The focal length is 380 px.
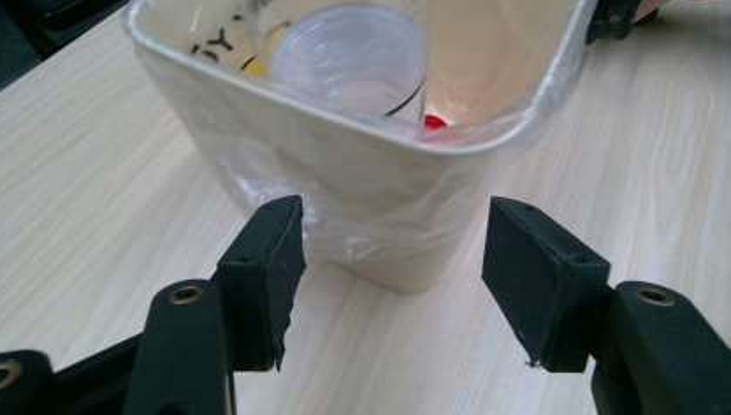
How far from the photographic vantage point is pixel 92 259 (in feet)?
0.83

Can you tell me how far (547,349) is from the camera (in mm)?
78

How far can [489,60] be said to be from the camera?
23.8 centimetres

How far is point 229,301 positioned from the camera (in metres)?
0.07

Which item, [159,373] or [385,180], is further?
[385,180]

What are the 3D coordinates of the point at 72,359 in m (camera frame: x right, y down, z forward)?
(-0.171, 0.089, 0.220)

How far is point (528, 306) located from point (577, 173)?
22.9 cm

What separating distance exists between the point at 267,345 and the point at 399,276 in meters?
0.15

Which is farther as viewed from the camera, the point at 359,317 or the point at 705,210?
the point at 705,210

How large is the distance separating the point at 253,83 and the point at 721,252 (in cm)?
29.4

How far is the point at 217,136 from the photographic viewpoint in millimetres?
151

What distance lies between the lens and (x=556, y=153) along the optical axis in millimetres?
285

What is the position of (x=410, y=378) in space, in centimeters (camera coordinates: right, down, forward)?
(2.5, 9.4, 20.9)

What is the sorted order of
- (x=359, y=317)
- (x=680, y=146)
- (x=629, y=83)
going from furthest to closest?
(x=629, y=83)
(x=680, y=146)
(x=359, y=317)

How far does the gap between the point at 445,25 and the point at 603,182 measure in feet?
0.51

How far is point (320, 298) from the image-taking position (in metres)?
0.23

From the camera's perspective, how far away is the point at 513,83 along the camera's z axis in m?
0.23
